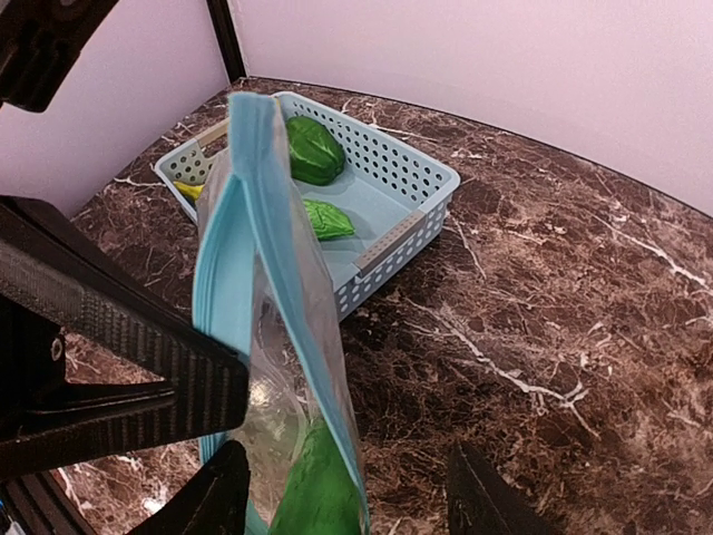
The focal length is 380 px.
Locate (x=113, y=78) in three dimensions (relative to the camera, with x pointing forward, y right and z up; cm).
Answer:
(51.7, -40.1, 32.6)

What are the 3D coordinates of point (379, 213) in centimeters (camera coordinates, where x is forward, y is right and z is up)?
(43.3, 3.8, 6.3)

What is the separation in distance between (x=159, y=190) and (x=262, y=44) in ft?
1.259

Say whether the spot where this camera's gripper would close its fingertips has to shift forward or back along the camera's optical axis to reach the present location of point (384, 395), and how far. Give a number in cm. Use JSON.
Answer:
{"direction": "forward", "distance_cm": 22.0}

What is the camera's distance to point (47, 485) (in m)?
0.265

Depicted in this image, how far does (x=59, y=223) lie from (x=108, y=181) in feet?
2.116

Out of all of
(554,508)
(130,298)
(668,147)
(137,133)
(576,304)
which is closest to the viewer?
(130,298)

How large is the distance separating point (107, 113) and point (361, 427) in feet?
2.072

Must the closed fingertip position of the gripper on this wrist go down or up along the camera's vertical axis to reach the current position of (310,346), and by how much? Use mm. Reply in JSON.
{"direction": "up", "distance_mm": 37}

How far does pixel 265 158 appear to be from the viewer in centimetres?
6.8

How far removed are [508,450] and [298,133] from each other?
15.78 inches

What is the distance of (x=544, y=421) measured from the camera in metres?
0.281

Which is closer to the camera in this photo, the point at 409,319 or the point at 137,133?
the point at 409,319

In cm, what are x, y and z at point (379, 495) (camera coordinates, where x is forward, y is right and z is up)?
(26.3, 2.6, -17.8)

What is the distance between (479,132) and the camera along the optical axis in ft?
1.719

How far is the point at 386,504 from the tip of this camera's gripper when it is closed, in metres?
0.213

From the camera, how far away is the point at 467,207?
0.433 metres

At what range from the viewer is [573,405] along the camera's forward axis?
285 millimetres

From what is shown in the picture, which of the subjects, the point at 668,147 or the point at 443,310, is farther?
the point at 668,147

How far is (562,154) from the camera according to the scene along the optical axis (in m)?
0.485

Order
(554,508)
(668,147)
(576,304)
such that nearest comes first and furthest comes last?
1. (554,508)
2. (576,304)
3. (668,147)

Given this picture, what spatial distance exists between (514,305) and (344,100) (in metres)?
0.441

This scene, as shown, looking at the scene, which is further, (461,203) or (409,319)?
(461,203)

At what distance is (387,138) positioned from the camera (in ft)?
1.273

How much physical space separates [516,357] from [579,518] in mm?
160

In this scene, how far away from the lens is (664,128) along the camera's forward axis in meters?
0.386

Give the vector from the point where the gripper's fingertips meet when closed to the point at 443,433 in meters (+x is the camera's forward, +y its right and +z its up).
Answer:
(0.195, 0.080, -0.084)
